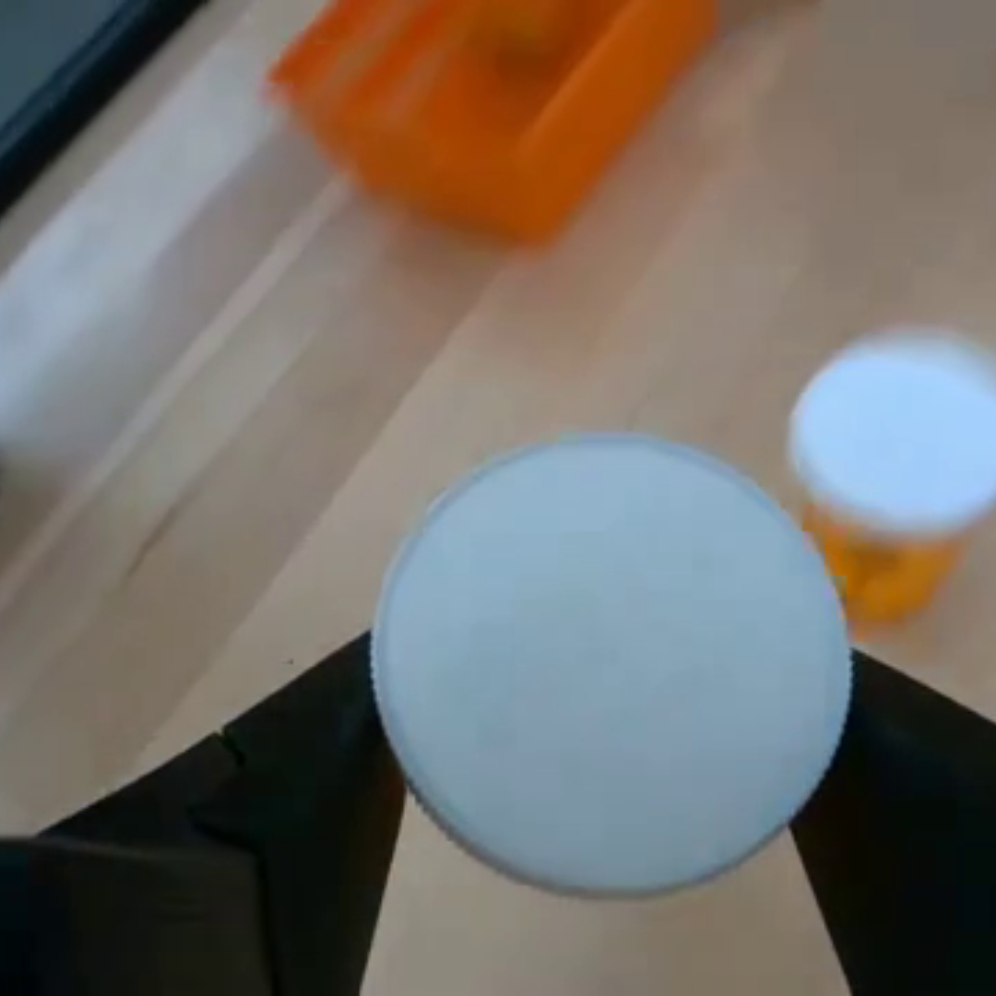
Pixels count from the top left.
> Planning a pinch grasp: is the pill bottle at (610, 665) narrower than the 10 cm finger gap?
yep
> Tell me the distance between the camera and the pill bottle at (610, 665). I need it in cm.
9.2 cm
